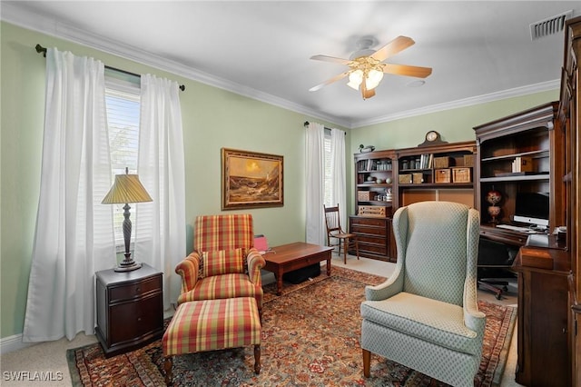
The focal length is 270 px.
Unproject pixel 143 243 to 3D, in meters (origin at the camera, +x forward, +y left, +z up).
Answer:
(2.76, 1.48, -0.50)

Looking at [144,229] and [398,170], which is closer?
[144,229]

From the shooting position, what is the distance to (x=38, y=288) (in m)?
2.21

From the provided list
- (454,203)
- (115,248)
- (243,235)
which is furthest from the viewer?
(243,235)

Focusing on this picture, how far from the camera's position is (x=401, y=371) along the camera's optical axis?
192 centimetres

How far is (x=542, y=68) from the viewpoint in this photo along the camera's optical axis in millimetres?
3166

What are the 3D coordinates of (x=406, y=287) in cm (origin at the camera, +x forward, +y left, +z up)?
(214, -90, -73)

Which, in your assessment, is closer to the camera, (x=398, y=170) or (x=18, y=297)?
(x=18, y=297)

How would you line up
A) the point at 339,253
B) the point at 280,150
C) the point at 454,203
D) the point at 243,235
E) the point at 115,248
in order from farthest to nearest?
1. the point at 339,253
2. the point at 280,150
3. the point at 243,235
4. the point at 115,248
5. the point at 454,203

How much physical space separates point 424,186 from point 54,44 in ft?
16.7

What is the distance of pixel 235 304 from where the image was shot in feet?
6.79

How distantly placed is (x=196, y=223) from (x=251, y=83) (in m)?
1.92

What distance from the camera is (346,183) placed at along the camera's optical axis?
5602 millimetres

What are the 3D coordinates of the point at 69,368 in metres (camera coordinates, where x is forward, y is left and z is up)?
(1.96, 1.58, -1.25)

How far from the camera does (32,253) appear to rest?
7.27 ft

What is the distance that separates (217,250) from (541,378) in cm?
273

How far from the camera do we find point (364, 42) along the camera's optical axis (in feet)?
8.25

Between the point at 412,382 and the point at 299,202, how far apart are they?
9.91 ft

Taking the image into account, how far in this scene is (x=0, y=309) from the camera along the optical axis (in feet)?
6.98

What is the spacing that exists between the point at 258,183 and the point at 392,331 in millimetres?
2618

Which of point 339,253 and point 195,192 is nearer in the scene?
point 195,192

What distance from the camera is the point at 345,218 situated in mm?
5520

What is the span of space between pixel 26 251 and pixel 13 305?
43 cm
